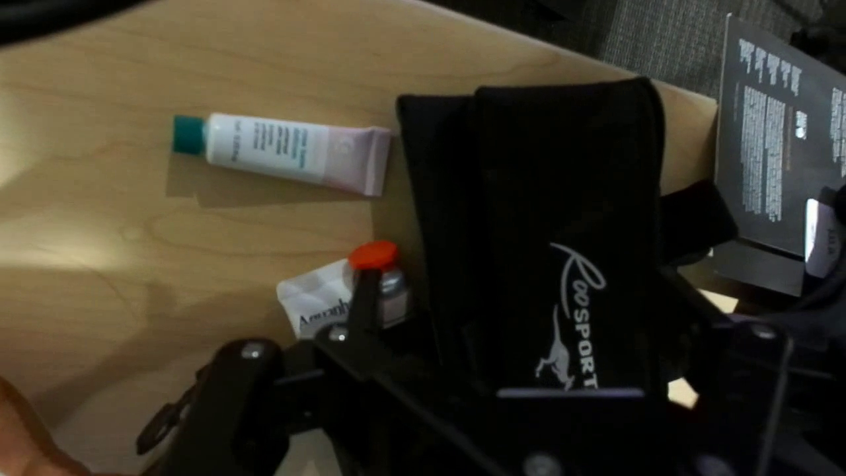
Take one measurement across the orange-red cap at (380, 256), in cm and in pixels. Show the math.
Physical size: about 1.8 cm
Edge pixels: (347, 256), (399, 256)
Apparent size = 399 - 347 = 52 px
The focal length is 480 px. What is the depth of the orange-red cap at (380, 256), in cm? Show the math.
Depth = focal length * physical size / apparent size = 480 * 1.8 / 52 = 16.6 cm
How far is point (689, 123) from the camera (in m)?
0.224
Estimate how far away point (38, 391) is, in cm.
15.5
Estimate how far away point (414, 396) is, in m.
0.087
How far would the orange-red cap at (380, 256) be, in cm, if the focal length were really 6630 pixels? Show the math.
Depth = focal length * physical size / apparent size = 6630 * 1.8 / 52 = 229.5 cm
